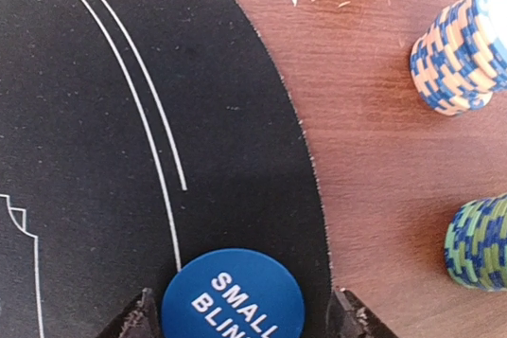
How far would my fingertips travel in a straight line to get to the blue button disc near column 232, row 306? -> I estimate 0.5 cm.
